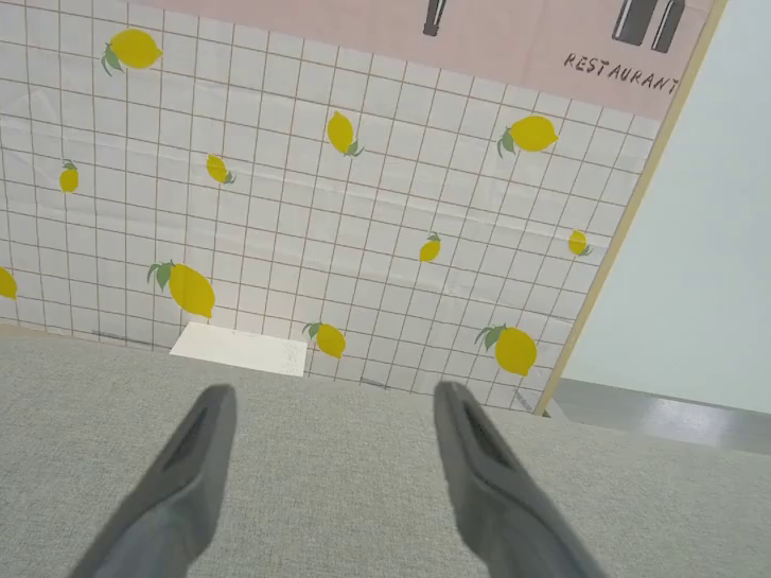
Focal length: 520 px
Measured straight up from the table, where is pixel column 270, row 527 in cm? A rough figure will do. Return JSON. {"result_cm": 0}
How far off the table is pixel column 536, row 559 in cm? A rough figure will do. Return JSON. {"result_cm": 16}
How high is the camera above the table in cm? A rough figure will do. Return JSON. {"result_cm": 21}
